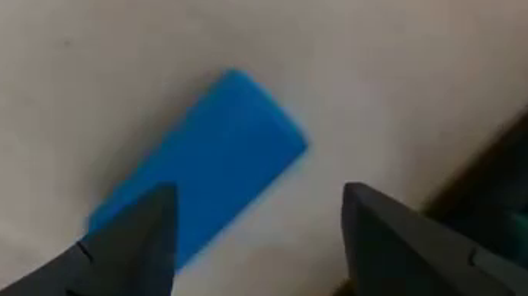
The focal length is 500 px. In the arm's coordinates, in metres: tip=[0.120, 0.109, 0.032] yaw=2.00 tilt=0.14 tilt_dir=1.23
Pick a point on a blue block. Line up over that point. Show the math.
Blue block: at (199, 168)
Going straight down, the gripper lands at: (248, 150)
Offset right in the image ≈ -0.012 m
Offset up in the image ≈ -0.005 m
Image right, in the arm's axes = (cos(yaw), sin(yaw)) = (cos(2.00), sin(2.00)) = (-0.416, 0.909)
Image up, in the arm's axes = (-sin(yaw), cos(yaw)) = (-0.909, -0.416)
Move = offset right * image right + offset up * image up = -0.012 * (-0.416, 0.909) + (-0.005) * (-0.909, -0.416) = (0.010, -0.009) m
New position = tip + move = (0.120, 0.109) + (0.010, -0.009) = (0.130, 0.100) m
Length of the move = sqrt(0.010^2 + (-0.009)^2) = 0.013 m
Lined up to begin with (within 0.02 m)? 0.013 < 0.02, so yes
